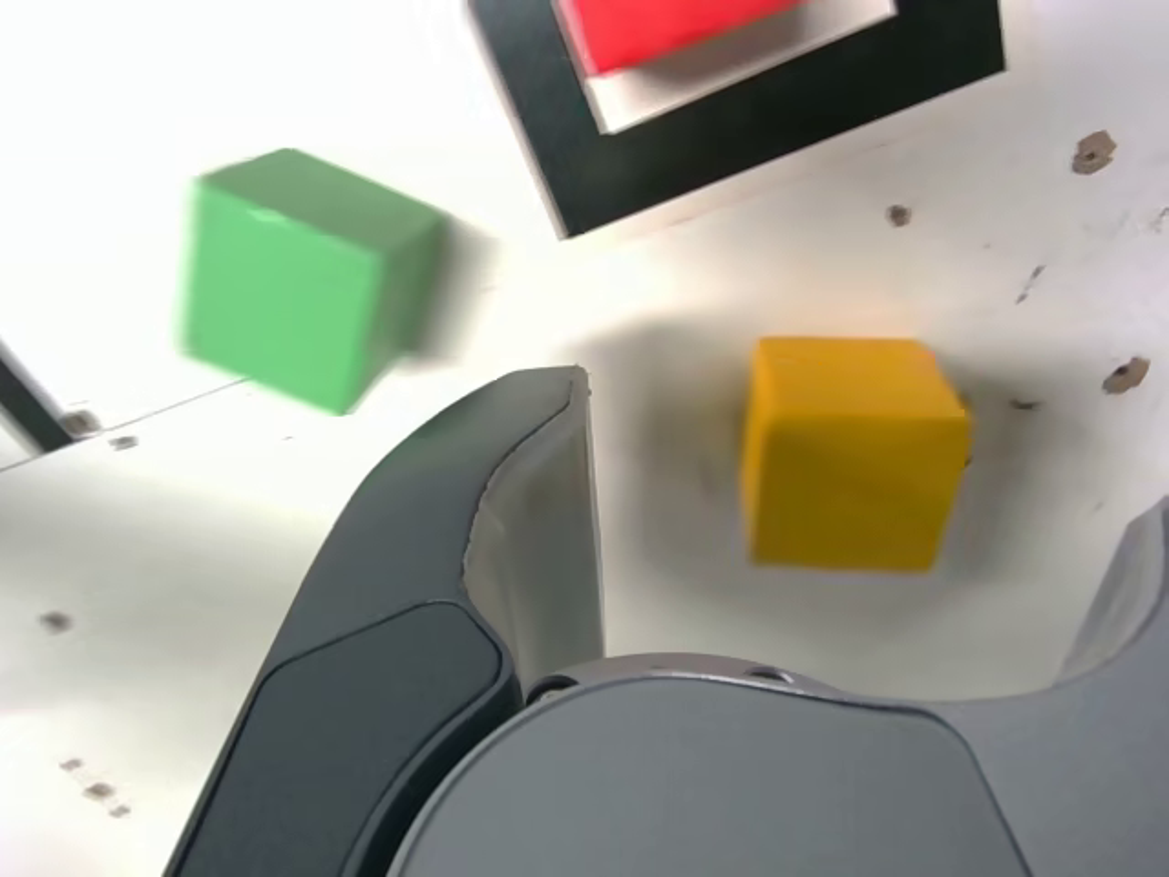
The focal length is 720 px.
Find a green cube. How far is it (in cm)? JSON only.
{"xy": [300, 273], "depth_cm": 14.0}
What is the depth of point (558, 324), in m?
0.182
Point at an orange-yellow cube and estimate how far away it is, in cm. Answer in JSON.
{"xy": [855, 454], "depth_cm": 13.9}
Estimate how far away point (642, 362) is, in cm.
18.4
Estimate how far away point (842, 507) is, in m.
0.146
